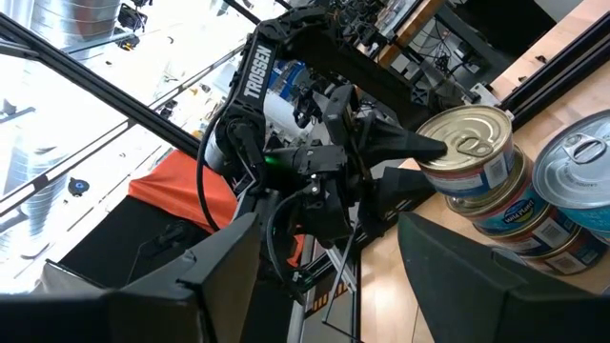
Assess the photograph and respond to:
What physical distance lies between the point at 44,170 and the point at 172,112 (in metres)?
1.520

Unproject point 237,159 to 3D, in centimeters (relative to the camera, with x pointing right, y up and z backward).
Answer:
(-7.2, 1.3, -34.3)

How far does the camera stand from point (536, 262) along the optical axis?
0.304m

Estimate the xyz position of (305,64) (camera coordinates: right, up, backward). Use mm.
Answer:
(5, 180, -515)

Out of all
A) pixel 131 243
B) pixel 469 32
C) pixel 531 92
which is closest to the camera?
pixel 531 92

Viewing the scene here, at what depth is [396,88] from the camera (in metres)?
0.517

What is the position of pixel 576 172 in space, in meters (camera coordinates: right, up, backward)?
(0.202, -0.001, -0.226)

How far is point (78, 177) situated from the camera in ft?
11.542

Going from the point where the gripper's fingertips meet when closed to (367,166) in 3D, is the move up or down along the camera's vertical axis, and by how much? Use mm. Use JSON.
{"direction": "up", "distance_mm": 24}

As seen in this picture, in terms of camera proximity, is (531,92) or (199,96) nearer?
(531,92)

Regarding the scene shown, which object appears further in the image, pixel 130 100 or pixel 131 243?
pixel 131 243

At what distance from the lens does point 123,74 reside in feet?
11.162

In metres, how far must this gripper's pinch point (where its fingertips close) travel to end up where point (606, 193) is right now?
0.208

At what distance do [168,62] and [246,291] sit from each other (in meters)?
4.364

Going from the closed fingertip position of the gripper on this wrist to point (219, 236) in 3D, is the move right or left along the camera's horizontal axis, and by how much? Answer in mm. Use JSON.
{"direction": "left", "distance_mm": 32}

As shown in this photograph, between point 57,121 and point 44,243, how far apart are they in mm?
1364

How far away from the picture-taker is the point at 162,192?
2.701 metres

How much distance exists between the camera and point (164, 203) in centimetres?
270.2

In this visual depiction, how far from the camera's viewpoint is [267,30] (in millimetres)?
428

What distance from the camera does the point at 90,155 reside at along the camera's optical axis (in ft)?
11.339

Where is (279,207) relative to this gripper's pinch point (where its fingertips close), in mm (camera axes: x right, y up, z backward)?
(-33, -17, -199)

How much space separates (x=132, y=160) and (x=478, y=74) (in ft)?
12.467

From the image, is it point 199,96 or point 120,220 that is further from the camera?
point 199,96

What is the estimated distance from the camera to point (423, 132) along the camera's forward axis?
0.310 meters

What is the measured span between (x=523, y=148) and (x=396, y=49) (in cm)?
133.8

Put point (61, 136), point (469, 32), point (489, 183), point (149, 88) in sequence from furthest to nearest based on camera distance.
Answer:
point (149, 88) → point (61, 136) → point (469, 32) → point (489, 183)

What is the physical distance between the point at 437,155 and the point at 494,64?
1.758 metres
